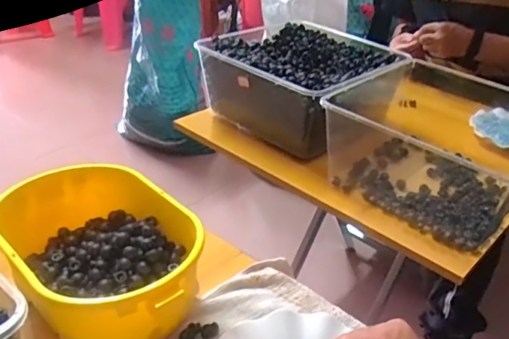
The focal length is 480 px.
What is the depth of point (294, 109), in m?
0.861
